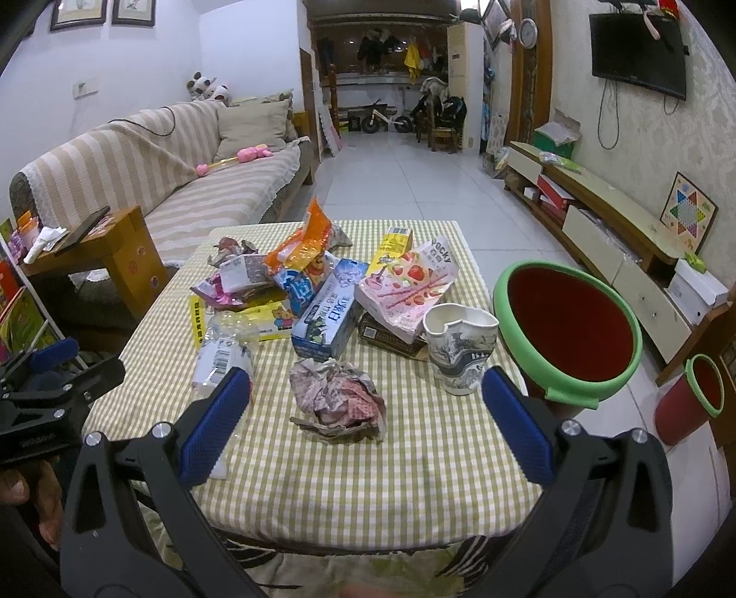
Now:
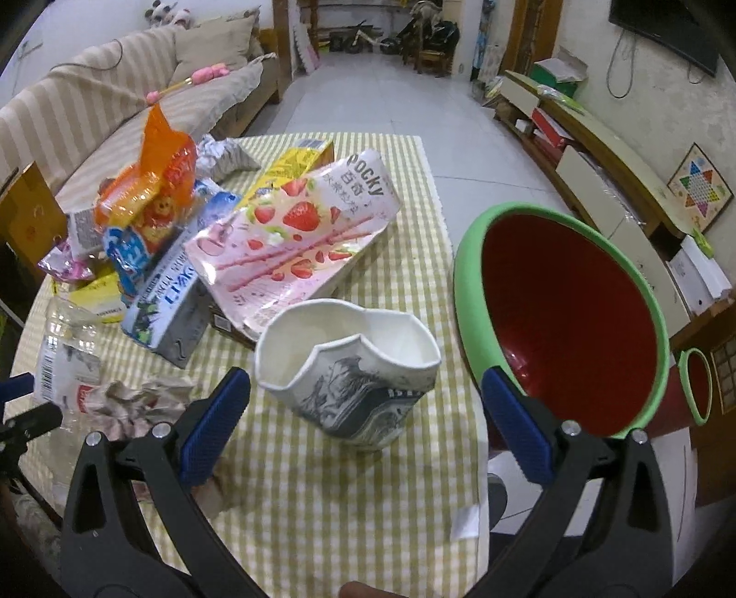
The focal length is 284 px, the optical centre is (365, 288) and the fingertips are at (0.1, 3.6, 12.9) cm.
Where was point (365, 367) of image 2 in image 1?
[464, 336]
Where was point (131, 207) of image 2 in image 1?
[302, 259]
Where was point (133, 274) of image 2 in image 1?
[303, 302]
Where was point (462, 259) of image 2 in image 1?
[497, 297]
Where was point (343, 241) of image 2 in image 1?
[435, 287]
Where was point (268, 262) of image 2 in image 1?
[403, 295]
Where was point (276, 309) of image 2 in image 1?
[410, 319]
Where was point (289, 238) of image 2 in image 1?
[412, 284]
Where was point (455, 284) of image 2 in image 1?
[496, 313]
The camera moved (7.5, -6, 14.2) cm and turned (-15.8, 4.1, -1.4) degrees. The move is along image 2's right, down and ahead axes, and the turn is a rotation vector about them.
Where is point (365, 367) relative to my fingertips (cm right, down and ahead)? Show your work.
Same point in image 1: (464, 336)
Lens distortion: small
With the camera's turn undone = (464, 336) rotated by (15.8, -4.1, 1.4) degrees = (441, 259)
Parallax in y = 259 − 367 = -108 px
Pixels from centre = 259 − 288 = -29 px
Depth = (focal length × move down − pixels from centre × move ahead) ÷ parallax = (284 × (-6) − (-29) × 14.2) ÷ (-108) = (-1704 − (-411.8)) ÷ (-108) = -1292.2 ÷ (-108) = 12.0 cm
Right of the camera = (x − centre x) × depth ÷ focal length = (365 − 365) × 12.0 ÷ 284 = 0.0 cm
Down from the camera = (y − centre y) × depth ÷ focal length = (367 − 288) × 12.0 ÷ 284 = 3.3 cm
From the fingertips = (right, down, depth) − fingertips = (0.0, 3.3, 12.0) − (0.1, 3.6, 12.9) = (-0.1, -0.3, -0.9) cm
Would closing now pinch that exact spot? yes
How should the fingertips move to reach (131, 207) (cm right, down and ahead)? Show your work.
Same point in image 1: (302, 259)
Lens distortion: too large to triangulate
Depth ≈ 14.1 cm
Right of the camera ≈ -16.3 cm
Down from the camera ≈ -5.7 cm
From the fingertips = (right, down, depth) − fingertips = (-16.3, -5.7, 14.1) − (0.1, 3.6, 12.9) = (-16.4, -9.3, 1.2) cm
Would closing now pinch that exact spot? no
